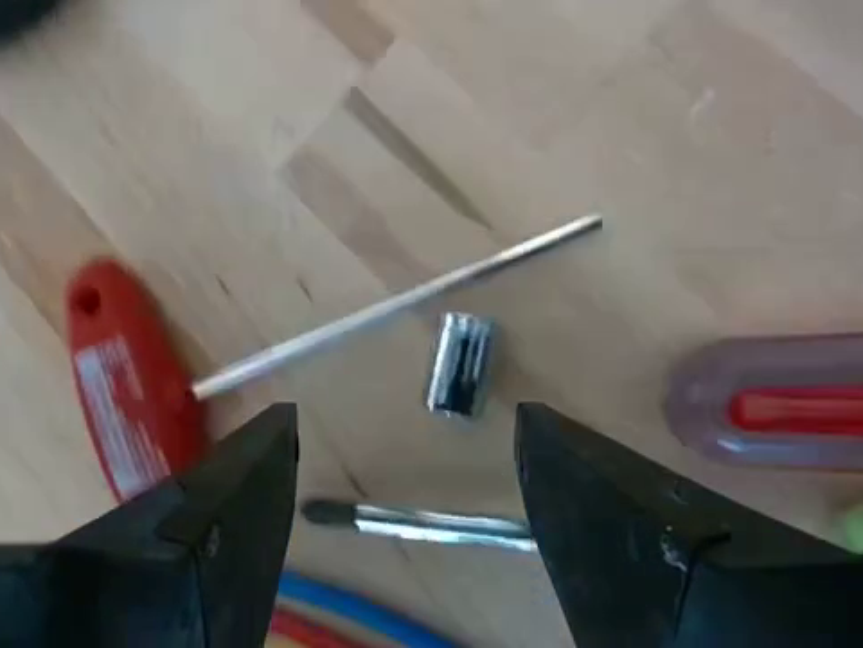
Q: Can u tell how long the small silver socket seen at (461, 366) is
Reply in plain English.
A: A ruler laid along the small silver socket seen at (461, 366) would read about 0.021 metres.
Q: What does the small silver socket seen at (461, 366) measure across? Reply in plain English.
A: The physical width of the small silver socket seen at (461, 366) comes out to 0.012 metres.
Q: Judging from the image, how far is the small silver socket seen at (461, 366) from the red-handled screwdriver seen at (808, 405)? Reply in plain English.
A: The distance of the small silver socket seen at (461, 366) from the red-handled screwdriver seen at (808, 405) is about 0.060 metres.
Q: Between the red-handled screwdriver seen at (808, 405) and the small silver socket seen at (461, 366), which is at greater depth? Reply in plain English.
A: Given the red-handled screwdriver seen at (808, 405) and the small silver socket seen at (461, 366), the farther one from the lens is the small silver socket.
